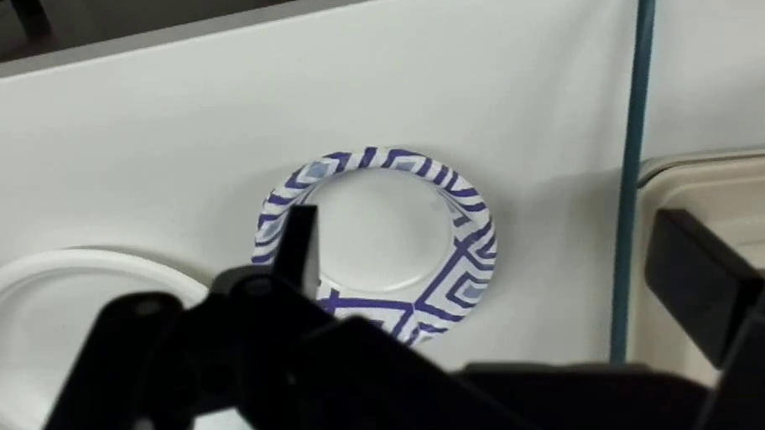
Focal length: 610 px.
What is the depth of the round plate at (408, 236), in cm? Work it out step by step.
Real size ≈ 14.9 cm
Opposite edges: (272, 190), (489, 280)
Apparent size = √((489 - 272)² + (280 - 190)²) = 235 px
Depth = focal length × real size / apparent size = 610 × 14.9 / 235 = 38.7 cm
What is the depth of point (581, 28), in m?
0.347
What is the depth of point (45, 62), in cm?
36.8
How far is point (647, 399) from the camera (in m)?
0.090
